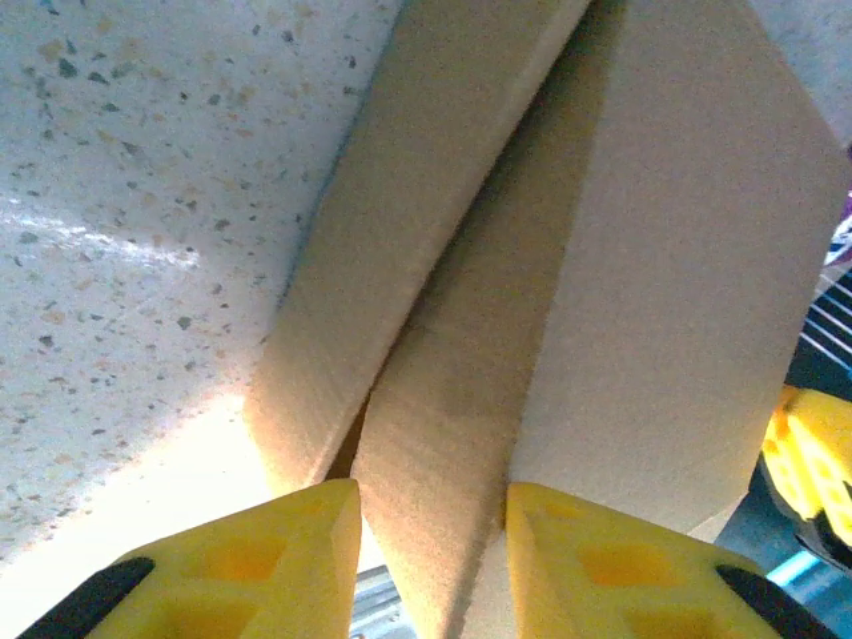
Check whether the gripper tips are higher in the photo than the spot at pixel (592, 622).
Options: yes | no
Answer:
yes
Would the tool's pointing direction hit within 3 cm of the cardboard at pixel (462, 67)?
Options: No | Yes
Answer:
No
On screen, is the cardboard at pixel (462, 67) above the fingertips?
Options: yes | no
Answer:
yes
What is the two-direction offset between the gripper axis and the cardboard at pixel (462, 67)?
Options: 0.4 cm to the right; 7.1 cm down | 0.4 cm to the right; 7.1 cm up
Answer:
0.4 cm to the right; 7.1 cm up
